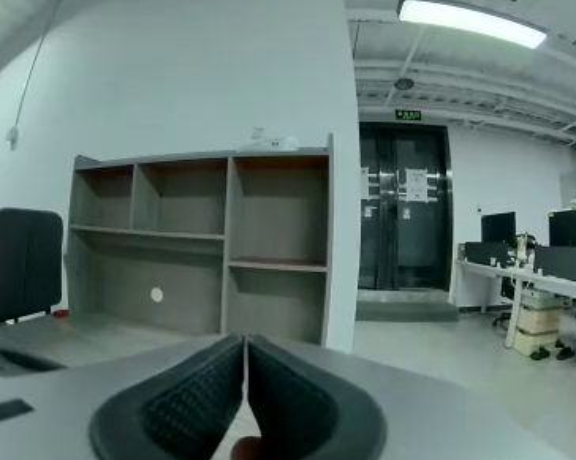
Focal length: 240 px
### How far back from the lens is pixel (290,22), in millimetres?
691

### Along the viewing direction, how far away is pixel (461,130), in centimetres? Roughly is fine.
295

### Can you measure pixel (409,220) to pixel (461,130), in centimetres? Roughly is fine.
152

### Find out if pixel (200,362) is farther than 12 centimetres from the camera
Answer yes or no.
No

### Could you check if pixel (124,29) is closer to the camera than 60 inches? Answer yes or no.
Yes

